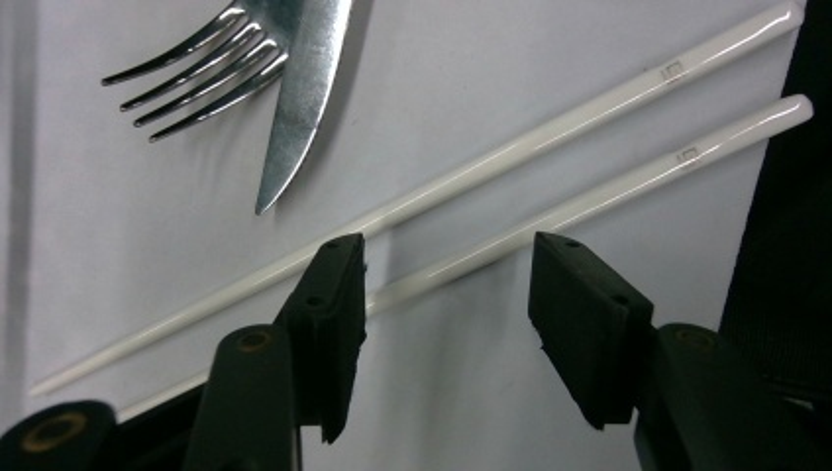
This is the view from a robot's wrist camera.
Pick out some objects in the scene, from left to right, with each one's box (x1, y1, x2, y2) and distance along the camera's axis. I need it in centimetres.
white chopstick: [29, 2, 803, 396]; 13.4 cm
silver fork: [102, 0, 353, 214]; 11.5 cm
white chopstick: [120, 96, 812, 420]; 10.9 cm

